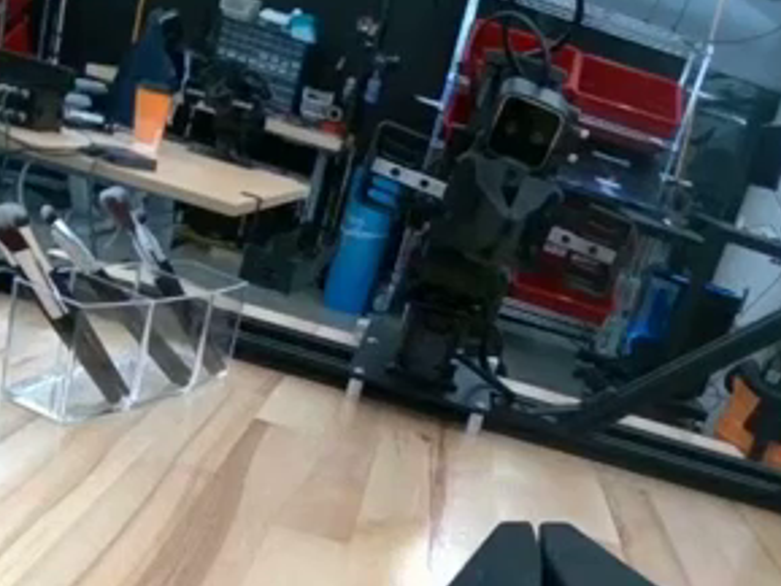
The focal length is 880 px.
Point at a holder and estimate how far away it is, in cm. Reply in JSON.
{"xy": [139, 341], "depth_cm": 59.6}
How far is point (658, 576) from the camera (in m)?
0.60
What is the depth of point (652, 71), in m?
4.10
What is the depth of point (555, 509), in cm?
65.6
